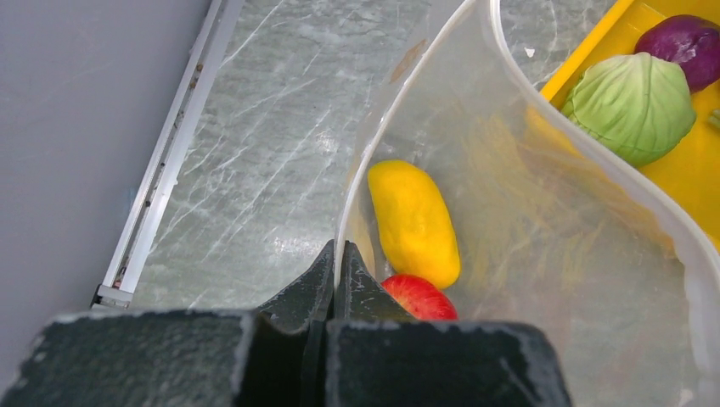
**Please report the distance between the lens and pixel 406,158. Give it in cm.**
approximately 36.7 cm

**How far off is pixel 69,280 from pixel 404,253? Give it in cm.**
approximately 31.9 cm

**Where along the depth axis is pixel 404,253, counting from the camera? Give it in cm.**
approximately 29.8 cm

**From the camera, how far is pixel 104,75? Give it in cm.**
approximately 33.2 cm

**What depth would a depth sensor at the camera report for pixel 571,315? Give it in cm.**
approximately 33.3 cm

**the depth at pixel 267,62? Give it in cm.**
approximately 39.6 cm

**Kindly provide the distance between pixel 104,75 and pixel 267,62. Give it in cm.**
approximately 15.2 cm

